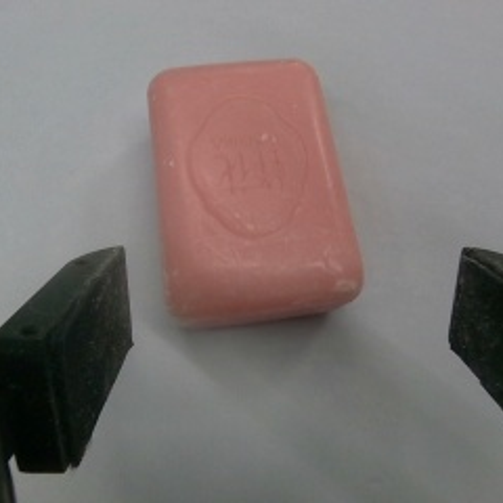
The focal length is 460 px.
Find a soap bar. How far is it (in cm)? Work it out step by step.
Location: (252, 189)
Edge pixels: (159, 201), (342, 182)
Size in pixels = sqrt((342 - 159)**2 + (201 - 182)**2) = 184 px
True size ~ 4.9 cm
Depth = focal length * true size / size in pixels = 460 * 4.9 / 184 = 12.2 cm
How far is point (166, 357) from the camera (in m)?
0.132
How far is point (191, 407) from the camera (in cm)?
12.7
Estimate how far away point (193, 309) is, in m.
0.113
